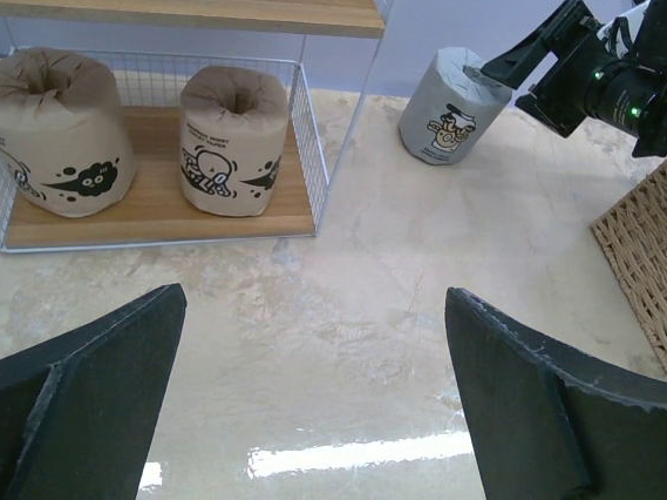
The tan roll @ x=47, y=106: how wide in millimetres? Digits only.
102
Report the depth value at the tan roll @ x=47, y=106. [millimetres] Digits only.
349
